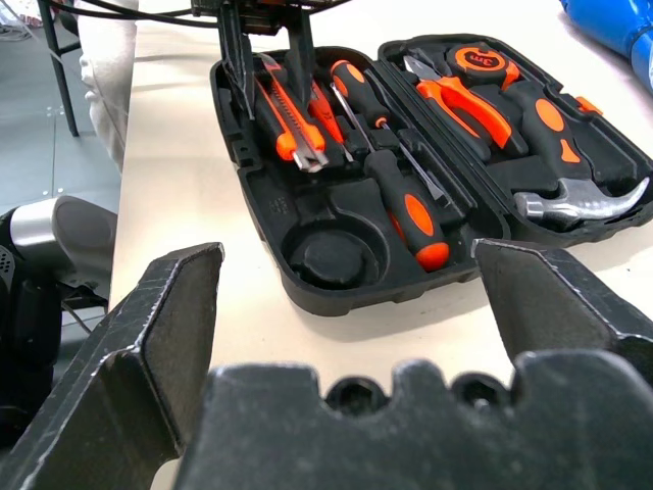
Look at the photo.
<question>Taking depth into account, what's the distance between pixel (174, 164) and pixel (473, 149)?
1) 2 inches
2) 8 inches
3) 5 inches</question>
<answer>2</answer>
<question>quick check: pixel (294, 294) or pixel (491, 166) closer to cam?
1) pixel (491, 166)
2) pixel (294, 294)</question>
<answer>2</answer>
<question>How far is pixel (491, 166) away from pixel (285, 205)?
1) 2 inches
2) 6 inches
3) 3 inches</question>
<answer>2</answer>
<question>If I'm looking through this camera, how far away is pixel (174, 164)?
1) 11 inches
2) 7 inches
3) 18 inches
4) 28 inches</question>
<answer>1</answer>
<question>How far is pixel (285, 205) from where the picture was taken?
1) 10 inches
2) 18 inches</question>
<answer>1</answer>
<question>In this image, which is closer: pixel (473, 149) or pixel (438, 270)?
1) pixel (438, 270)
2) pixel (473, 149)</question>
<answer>1</answer>
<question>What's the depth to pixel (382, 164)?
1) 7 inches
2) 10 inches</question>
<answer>2</answer>
